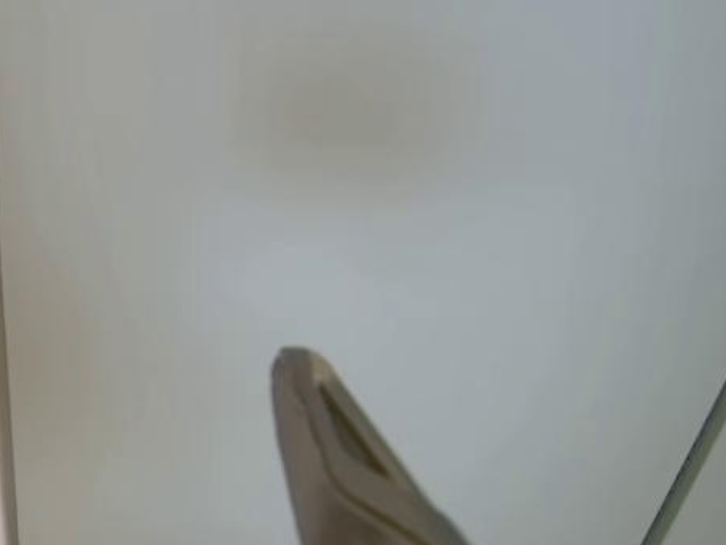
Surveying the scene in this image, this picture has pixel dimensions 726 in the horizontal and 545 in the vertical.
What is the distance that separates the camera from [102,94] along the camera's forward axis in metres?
0.371

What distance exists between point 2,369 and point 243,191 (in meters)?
0.188

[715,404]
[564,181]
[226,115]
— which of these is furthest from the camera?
[715,404]

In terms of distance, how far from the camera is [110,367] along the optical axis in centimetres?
45.2

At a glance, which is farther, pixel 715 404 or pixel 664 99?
pixel 715 404

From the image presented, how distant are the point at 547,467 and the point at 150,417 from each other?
0.872 feet

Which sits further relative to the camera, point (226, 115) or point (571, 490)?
point (571, 490)

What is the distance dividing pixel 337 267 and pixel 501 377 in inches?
5.26

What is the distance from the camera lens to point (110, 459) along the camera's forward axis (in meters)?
0.489

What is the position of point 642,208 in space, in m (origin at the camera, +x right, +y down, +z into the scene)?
(0.144, -0.034, 0.481)

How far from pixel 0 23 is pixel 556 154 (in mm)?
290

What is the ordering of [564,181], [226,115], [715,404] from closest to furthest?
[226,115], [564,181], [715,404]

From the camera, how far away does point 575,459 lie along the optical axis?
571mm

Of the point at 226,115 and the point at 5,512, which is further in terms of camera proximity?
the point at 5,512

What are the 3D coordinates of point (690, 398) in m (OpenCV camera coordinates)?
(0.195, 0.079, 0.563)

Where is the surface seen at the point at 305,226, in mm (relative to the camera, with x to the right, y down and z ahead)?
(-31, -25, 435)

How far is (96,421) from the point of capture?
470mm

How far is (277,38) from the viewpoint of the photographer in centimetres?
38.1

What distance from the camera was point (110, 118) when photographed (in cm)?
37.7

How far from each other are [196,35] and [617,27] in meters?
0.202

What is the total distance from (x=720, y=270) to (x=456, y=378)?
0.509ft

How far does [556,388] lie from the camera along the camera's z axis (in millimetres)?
536

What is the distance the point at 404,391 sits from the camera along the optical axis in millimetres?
510
